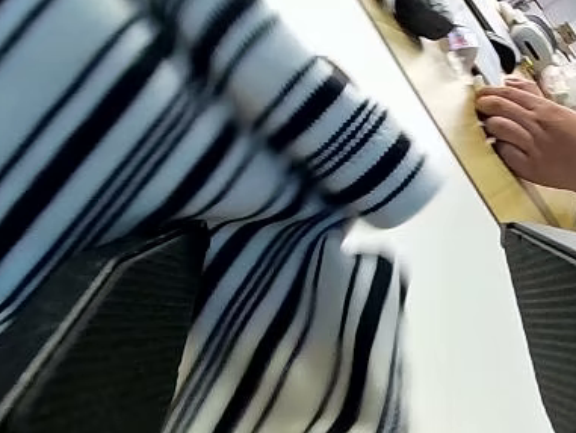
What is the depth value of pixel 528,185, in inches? 19.6 in.
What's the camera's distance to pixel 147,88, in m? 0.089 m, roughly.
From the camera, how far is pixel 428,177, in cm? 10.2 cm or so.
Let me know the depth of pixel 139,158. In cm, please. 9.2 cm.
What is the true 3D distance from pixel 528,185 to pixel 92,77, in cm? That's roughly 51.6 cm.
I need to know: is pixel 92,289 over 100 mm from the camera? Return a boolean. false
